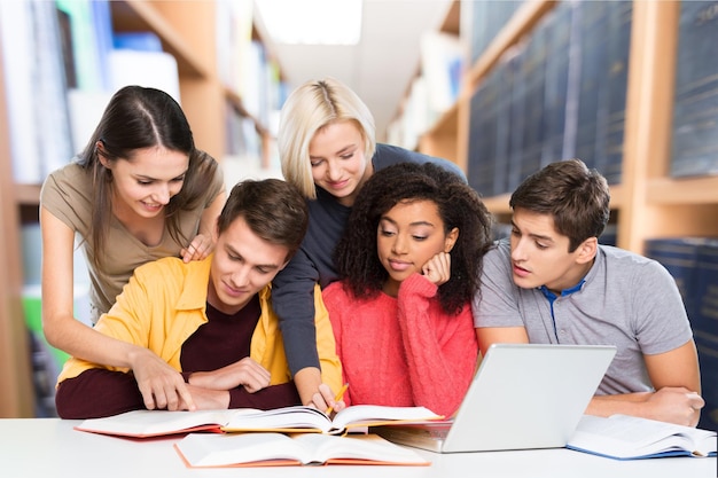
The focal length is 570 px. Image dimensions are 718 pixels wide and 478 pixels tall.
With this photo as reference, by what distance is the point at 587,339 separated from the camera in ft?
3.85

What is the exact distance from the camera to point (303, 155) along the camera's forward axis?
1.24 meters

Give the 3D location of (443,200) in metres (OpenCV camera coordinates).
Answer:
(0.18, -0.08, 1.24)

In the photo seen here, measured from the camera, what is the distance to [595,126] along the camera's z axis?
1419 mm

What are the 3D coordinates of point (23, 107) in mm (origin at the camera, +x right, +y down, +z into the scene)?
(-644, -253, 1103)

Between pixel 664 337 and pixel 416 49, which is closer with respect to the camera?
pixel 664 337

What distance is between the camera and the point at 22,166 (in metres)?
1.12

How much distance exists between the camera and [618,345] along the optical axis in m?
1.17

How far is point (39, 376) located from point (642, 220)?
1373mm

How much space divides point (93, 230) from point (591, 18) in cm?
128

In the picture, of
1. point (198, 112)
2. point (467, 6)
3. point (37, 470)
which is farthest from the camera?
point (467, 6)

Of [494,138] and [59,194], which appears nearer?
[59,194]

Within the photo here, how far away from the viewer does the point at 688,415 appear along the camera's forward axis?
3.47 feet

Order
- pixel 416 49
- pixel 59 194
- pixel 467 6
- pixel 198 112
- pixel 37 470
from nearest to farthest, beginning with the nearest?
pixel 37 470
pixel 59 194
pixel 198 112
pixel 467 6
pixel 416 49

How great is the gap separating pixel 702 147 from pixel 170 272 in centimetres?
108

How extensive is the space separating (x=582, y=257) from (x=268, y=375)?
66 centimetres

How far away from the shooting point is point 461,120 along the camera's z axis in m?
2.88

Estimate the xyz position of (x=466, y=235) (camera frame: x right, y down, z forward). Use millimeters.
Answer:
(230, -7, 1232)

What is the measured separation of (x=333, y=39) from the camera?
363 centimetres

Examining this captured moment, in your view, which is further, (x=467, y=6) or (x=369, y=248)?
(x=467, y=6)

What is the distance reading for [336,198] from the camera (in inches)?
53.7

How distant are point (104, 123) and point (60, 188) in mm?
152

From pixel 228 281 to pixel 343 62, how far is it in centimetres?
320
